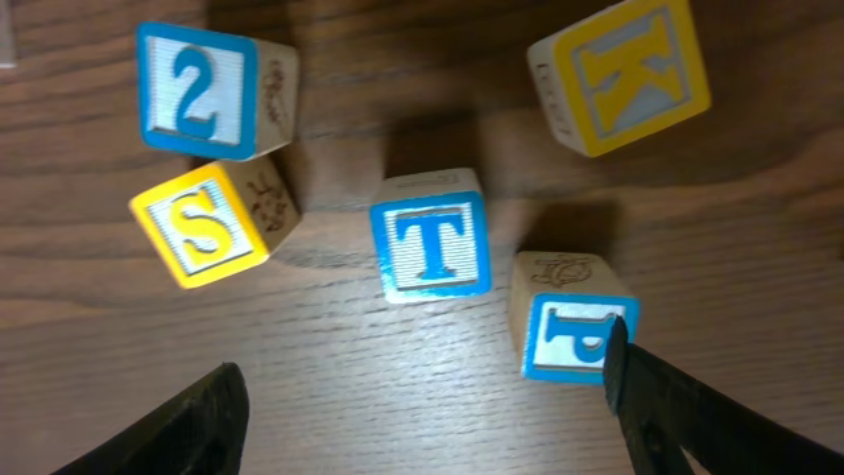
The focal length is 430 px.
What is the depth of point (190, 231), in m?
0.115
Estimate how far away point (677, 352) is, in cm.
15.9
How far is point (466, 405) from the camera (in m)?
0.169
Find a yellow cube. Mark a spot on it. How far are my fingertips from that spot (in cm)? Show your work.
Where the fingertips would meet: pixel (417, 393), depth ≈ 9.5 cm
Yellow cube: pixel (218, 217), depth ≈ 11.4 cm
Ahead = object depth - fingertip depth = 11.4 - 9.5 = 1.9 cm
Right of the fingertips ≈ -5.3 cm
Down from the fingertips ≈ -4.0 cm
Distance = sqrt(ahead^2 + right^2 + down^2) = sqrt(1.9^2 + (-5.3)^2 + (-4.0)^2) = 6.9 cm
